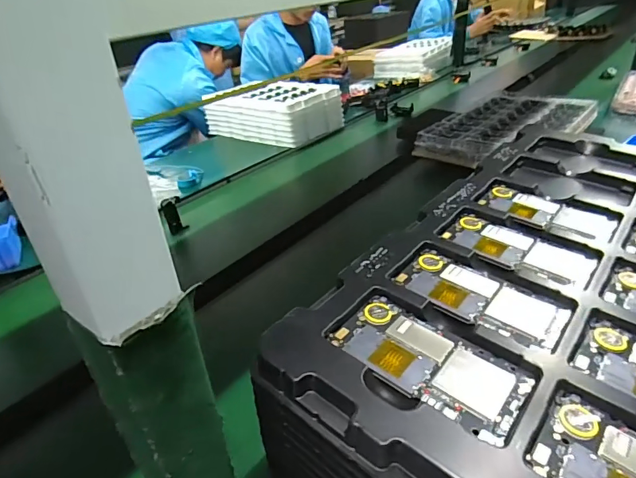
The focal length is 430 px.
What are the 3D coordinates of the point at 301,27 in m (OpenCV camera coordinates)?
(-0.069, -0.870, 1.761)

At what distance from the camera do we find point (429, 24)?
8.537 ft

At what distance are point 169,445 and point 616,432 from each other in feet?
0.823

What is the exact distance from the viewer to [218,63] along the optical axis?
5.562 ft

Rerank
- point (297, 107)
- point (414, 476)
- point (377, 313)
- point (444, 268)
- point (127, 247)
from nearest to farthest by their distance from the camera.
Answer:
point (127, 247)
point (414, 476)
point (377, 313)
point (444, 268)
point (297, 107)

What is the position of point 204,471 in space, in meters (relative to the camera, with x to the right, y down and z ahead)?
(-0.068, 0.140, 0.257)

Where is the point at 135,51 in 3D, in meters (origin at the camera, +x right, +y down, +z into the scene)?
(-0.714, -0.731, 1.666)

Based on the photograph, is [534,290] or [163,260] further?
[534,290]

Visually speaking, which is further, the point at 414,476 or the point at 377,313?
the point at 377,313

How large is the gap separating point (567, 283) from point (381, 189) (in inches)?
27.26

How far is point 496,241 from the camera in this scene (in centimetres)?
40.2

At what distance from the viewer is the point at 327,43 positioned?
6.065 ft

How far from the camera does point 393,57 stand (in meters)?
2.042

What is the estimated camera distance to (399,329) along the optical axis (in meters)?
0.315

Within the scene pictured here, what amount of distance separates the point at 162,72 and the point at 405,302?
155.5 cm

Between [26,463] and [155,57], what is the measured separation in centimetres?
148.8

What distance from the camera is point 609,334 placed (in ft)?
1.007

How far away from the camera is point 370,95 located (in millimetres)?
1576

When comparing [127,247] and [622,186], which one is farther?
[622,186]

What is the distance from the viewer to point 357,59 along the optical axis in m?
2.040

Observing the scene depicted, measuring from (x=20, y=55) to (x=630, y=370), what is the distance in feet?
1.180

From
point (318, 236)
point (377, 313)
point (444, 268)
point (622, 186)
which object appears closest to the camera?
point (377, 313)

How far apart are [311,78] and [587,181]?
1404mm
